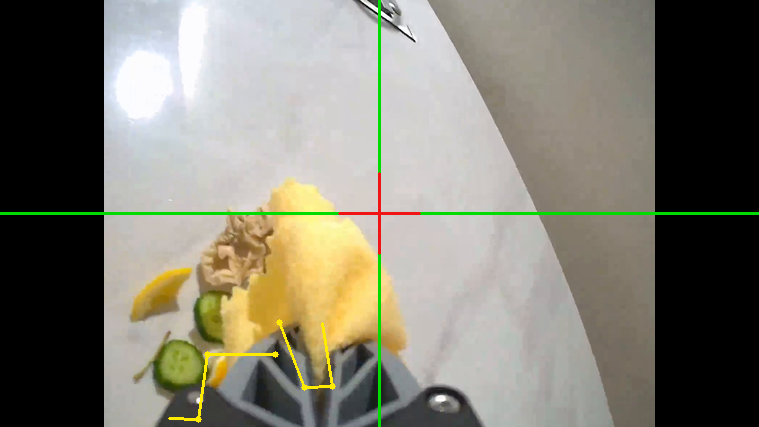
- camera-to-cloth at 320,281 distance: 0.099m
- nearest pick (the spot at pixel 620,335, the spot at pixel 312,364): The spot at pixel 312,364
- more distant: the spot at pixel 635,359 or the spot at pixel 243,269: The spot at pixel 635,359
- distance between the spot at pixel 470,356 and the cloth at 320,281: 0.306m
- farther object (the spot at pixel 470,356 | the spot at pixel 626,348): The spot at pixel 626,348
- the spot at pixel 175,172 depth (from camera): 0.207m
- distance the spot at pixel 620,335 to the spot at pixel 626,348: 0.033m
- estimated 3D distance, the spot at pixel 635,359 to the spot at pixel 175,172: 0.948m
